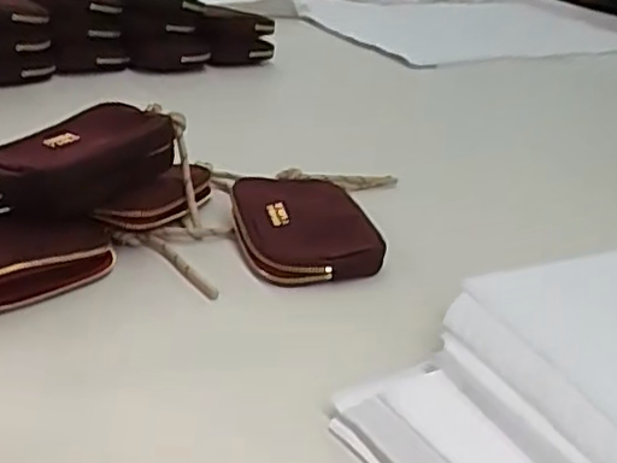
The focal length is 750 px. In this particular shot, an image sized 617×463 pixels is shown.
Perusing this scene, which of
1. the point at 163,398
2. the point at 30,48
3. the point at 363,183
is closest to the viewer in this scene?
the point at 163,398

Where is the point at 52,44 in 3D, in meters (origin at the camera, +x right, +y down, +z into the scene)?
(-0.261, -0.191, 0.774)

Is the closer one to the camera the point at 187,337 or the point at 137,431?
the point at 137,431

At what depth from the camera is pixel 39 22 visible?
0.750m

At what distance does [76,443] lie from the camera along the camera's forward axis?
352 mm

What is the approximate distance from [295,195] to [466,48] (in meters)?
0.892

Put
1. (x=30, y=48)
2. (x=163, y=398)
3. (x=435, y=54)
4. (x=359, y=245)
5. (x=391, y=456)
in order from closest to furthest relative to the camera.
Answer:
(x=391, y=456)
(x=163, y=398)
(x=359, y=245)
(x=30, y=48)
(x=435, y=54)

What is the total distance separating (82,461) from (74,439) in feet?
0.042

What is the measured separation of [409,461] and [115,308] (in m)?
0.202

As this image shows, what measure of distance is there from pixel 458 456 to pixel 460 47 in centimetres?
110.3

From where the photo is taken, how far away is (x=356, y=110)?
956 mm

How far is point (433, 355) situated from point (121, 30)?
0.571 metres

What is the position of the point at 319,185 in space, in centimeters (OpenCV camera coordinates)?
(0.9, -3.5, 56.3)

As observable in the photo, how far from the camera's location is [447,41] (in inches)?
51.32

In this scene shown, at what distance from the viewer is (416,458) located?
331 mm

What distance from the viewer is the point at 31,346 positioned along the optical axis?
40.5cm

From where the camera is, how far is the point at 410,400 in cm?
36.2

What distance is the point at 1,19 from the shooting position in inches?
28.37

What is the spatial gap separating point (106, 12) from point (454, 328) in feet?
1.924

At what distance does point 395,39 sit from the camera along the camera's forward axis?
1293 millimetres

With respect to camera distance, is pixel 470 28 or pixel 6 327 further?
pixel 470 28

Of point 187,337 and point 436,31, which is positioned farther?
point 436,31

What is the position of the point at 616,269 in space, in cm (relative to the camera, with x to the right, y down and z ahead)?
(19.1, 2.4, 46.0)
